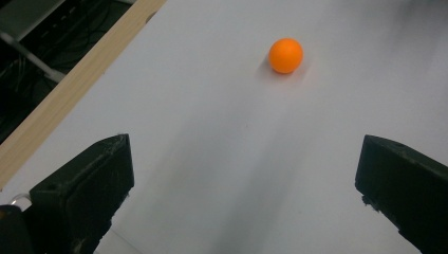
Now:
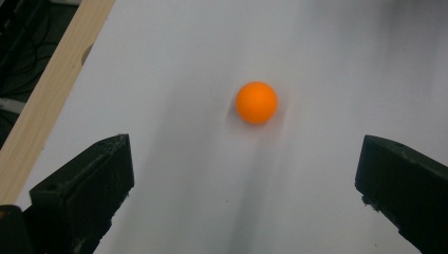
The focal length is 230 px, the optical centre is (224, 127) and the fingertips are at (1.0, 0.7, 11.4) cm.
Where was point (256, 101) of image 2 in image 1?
[285, 52]
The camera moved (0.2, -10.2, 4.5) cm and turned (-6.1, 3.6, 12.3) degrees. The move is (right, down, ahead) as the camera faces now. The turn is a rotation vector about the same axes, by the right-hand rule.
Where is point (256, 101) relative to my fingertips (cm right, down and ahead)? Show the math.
Same point in image 1: (285, 52)
Lens distortion: small
Without the rotation = (285, 52) rotated by (6.1, -3.6, -12.3) degrees = (252, 15)
Parallax in y = 15 - 101 = -86 px
Pixels from centre = 15 - 127 = -112 px
Depth = (focal length × move down - pixels from centre × move ahead) / parallax = (230 × (-10.2) - (-112) × 4.5) / (-86) = (-2346 - (-504)) / (-86) = -1842 / (-86) = 21.4 cm
Right of the camera = (x - centre x) × depth / focal length = (256 - 224) × 21.4 / 230 = 3.0 cm
Down from the camera = (y - centre y) × depth / focal length = (101 - 127) × 21.4 / 230 = -2.4 cm
From the fingertips = (right, down, depth) - fingertips = (3.0, -2.4, 21.4) - (1.0, 0.7, 11.4) = (2.0, -3.1, 10.0) cm
Between the fingers? no
